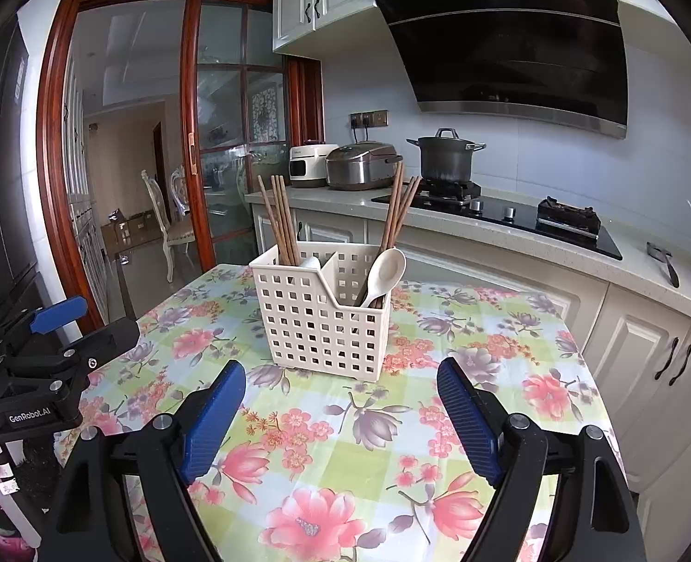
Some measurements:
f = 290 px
[INFO] range to the floral-clothed worktop at pixel (402, 463): 230 millimeters
[INFO] more distant of the cream perforated plastic utensil caddy at pixel (324, 325) / the point at (175, 435): the cream perforated plastic utensil caddy at pixel (324, 325)
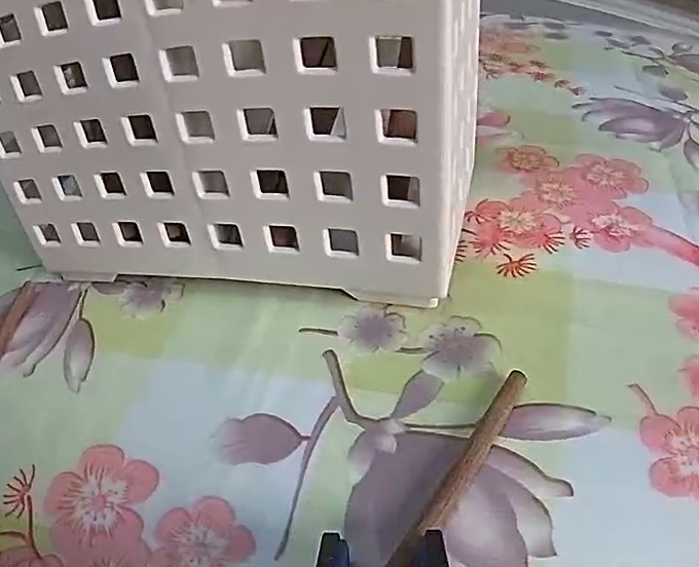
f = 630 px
[INFO] range to the white perforated utensil basket at pixel (213, 61): 140 millimeters
[INFO] more distant of the point at (59, 501) / the point at (10, 208): the point at (10, 208)
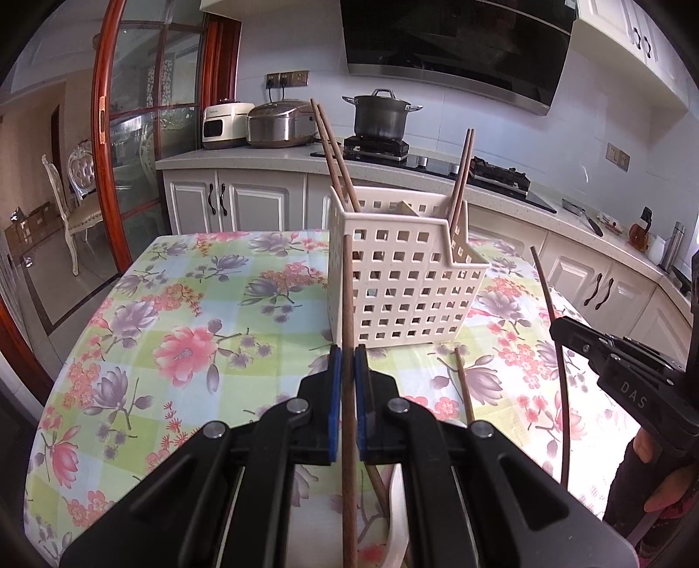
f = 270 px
[INFO] range to the white spoon at pixel (398, 516): 140 millimeters
[INFO] more distant of the point at (479, 293) / the loose chopstick at pixel (463, 385): the point at (479, 293)
